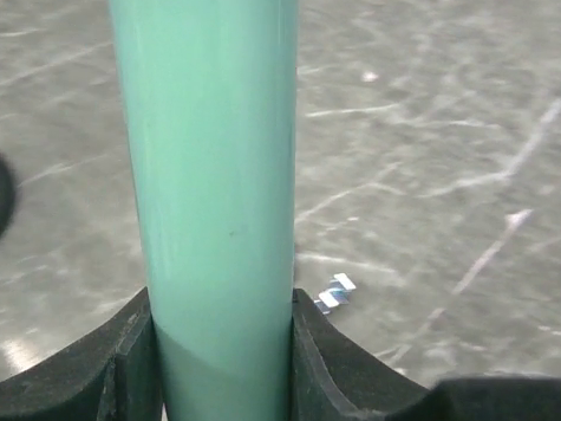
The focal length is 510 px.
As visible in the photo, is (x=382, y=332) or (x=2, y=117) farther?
(x=2, y=117)

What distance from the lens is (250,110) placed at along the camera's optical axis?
0.289 feet

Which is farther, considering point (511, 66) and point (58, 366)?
point (511, 66)

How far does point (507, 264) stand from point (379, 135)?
15.1 cm

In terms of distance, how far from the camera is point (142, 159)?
0.307ft

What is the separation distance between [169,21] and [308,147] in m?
0.379

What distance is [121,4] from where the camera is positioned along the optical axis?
0.083m

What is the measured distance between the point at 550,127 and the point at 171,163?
18.13 inches

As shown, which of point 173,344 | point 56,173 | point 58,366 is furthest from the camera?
point 56,173

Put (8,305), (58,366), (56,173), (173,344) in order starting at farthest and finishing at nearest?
(56,173), (8,305), (173,344), (58,366)

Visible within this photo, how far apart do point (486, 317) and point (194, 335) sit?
0.368m

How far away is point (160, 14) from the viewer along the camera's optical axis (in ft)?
0.264

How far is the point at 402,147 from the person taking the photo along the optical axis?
0.458 metres

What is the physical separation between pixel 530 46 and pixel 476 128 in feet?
0.329

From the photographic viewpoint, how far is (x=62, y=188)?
1.440 feet

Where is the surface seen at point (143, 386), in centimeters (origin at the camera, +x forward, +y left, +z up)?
(10.1, 2.8, -3.5)

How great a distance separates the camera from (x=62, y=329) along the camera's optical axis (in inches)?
15.94

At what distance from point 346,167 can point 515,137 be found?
15.1 centimetres

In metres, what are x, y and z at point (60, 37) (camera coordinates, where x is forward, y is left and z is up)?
(0.482, 0.211, 0.166)

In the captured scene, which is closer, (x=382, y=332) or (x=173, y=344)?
(x=173, y=344)

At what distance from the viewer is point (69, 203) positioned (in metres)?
0.435

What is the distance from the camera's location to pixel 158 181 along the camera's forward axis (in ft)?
0.305

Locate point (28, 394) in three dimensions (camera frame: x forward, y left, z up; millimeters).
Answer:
(68, 35, -26)
